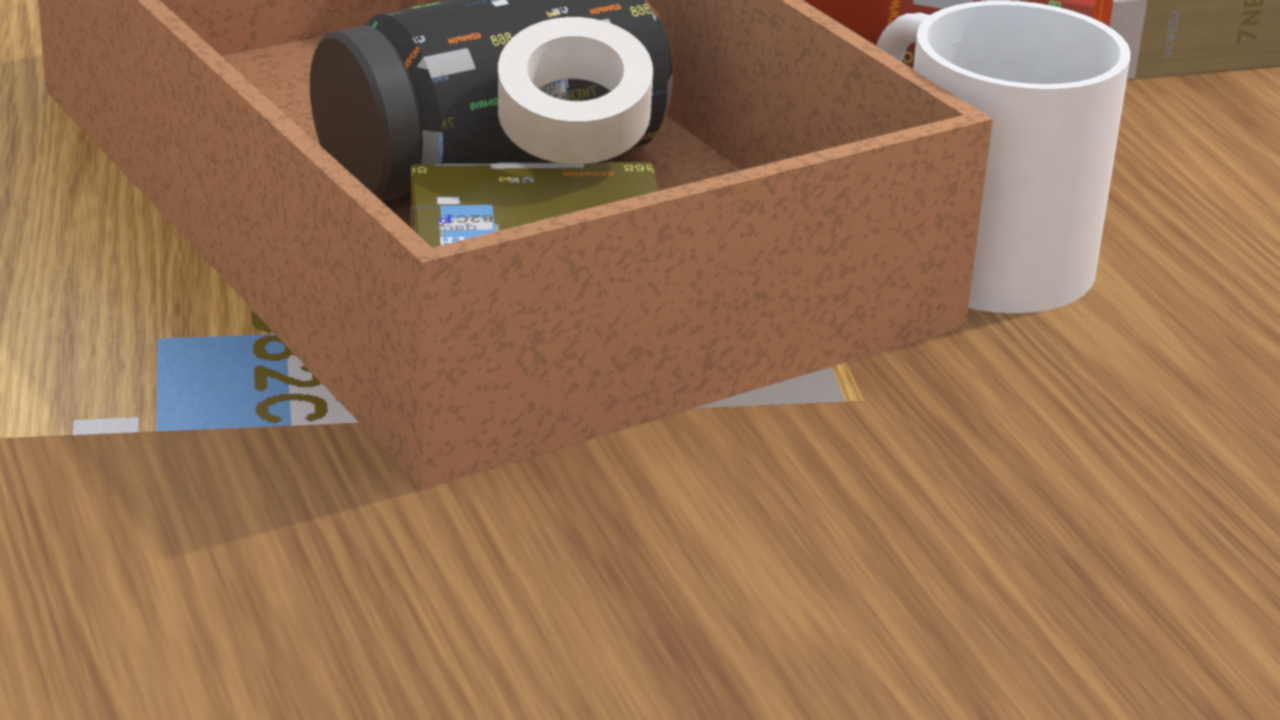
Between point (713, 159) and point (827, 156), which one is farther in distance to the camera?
point (713, 159)

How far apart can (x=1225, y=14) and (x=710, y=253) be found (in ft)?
1.113

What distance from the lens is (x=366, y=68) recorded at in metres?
0.834

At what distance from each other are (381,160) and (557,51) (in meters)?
0.069

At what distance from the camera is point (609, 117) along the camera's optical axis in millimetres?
813

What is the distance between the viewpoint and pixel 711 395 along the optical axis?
777 millimetres

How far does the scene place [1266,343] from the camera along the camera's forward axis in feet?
2.710

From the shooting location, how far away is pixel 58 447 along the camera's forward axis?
0.742 m

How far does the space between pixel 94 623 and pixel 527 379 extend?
14.3 centimetres

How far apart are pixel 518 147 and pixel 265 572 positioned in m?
0.222

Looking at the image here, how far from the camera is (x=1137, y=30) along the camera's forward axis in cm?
98.8

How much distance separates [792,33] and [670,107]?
0.302 feet

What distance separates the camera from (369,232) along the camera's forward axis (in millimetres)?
719

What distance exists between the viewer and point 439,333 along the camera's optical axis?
0.708 meters

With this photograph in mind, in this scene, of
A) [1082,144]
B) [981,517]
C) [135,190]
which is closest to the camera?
[981,517]

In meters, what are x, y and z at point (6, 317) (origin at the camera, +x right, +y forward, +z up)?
(-0.201, 0.803, 0.013)

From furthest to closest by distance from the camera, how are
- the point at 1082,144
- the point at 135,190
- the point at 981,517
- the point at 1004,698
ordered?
the point at 135,190 > the point at 1082,144 > the point at 981,517 > the point at 1004,698

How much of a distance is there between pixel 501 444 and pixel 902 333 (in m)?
0.147

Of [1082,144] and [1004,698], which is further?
[1082,144]

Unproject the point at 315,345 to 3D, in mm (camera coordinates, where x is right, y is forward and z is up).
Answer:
(-99, 775, 4)

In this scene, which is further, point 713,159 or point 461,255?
point 713,159

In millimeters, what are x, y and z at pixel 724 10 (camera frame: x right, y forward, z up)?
(30, 892, 123)

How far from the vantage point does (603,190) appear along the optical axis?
82.9 centimetres
